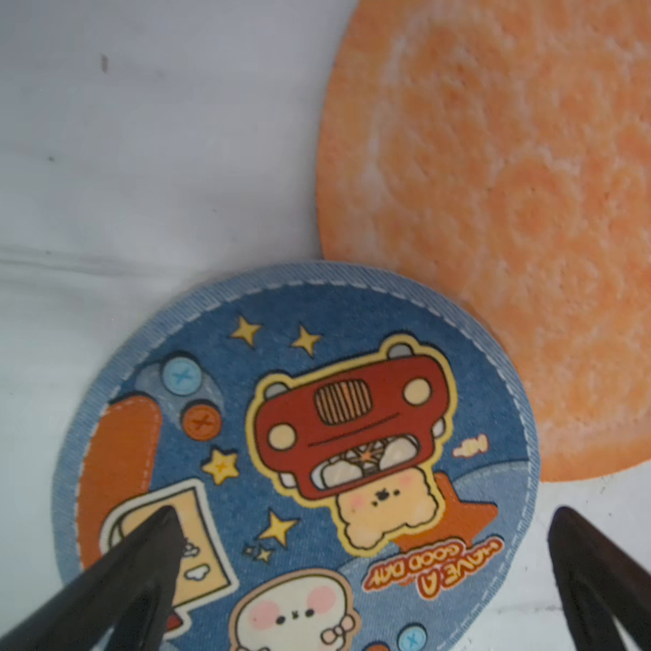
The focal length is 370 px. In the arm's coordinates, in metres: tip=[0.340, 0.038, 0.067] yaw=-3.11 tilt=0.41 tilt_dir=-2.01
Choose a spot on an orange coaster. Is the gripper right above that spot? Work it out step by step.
Orange coaster: pixel (569, 154)
Spot straight below the gripper: (352, 454)
Offset right in the picture: about 0.078 m
Offset up in the picture: about 0.102 m
Picture right, in the arm's axes = (cos(yaw), sin(yaw)) = (cos(-3.11), sin(-3.11)) = (-1.000, -0.032)
Picture up, in the arm's axes = (-sin(yaw), cos(yaw)) = (0.032, -1.000)
Move = offset right * picture right + offset up * picture up = 0.078 * (-1.000, -0.032) + 0.102 * (0.032, -1.000) = (-0.075, -0.104) m
New position = tip + move = (0.340, 0.038) + (-0.075, -0.104) = (0.265, -0.066) m
Length of the move = sqrt((-0.075)^2 + (-0.104)^2) = 0.128 m
Lined up (within 0.02 m)? 0.128 >= 0.02, so no
